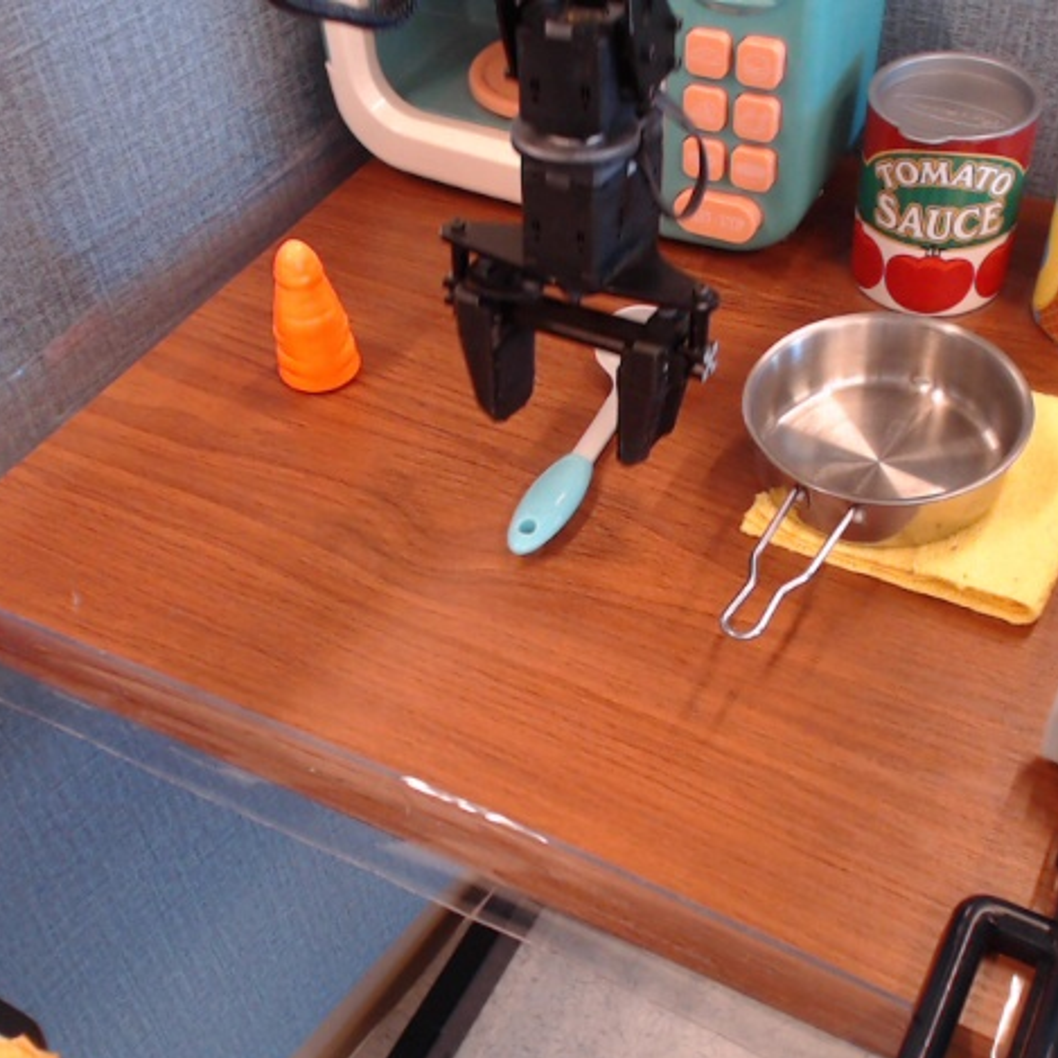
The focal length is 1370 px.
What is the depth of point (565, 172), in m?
0.417
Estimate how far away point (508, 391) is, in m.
0.491
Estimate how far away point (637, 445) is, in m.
0.463
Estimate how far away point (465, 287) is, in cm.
46.1
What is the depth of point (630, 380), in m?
0.447
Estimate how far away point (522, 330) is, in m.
0.486
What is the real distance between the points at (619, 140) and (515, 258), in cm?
5.7
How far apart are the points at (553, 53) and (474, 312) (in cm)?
9.7
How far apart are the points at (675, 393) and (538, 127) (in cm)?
10.4
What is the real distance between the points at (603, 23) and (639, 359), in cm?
10.2
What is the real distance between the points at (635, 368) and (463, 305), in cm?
6.6
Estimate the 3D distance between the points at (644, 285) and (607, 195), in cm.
3.0
